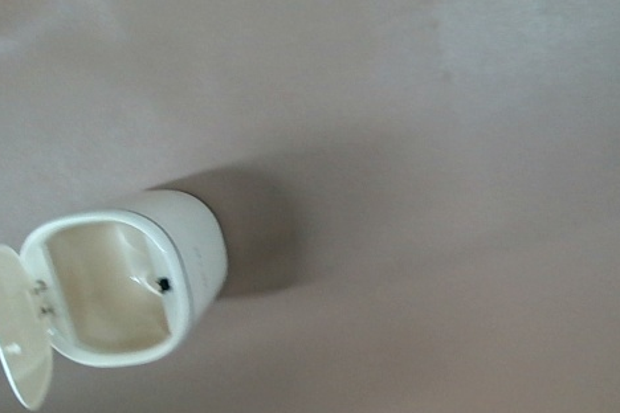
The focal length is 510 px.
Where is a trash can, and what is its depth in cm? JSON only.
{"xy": [109, 286], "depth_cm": 49.1}
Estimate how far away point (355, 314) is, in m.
0.55
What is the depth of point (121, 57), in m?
0.48
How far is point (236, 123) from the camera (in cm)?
49.5
